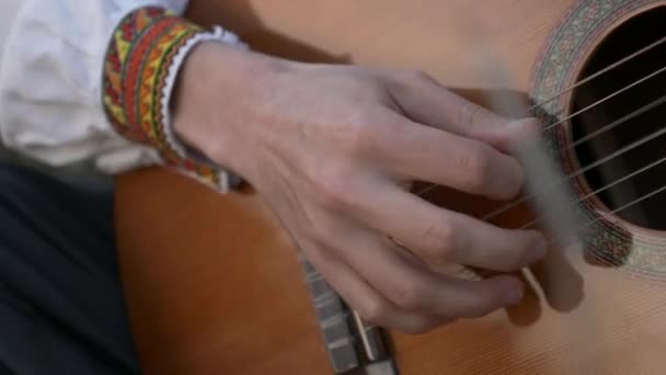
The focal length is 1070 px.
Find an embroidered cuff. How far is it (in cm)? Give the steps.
Location: (153, 86)
Opposite edges: (138, 9), (180, 171)
Size in pixels = sqrt((180 - 138)**2 + (171 - 9)**2) = 167 px
Real size ~ 7.0 cm
Depth = focal length * real size / size in pixels = 1070 * 7.0 / 167 = 44.9 cm
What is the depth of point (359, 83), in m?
0.381
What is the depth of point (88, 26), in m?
0.458
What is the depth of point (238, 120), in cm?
42.2
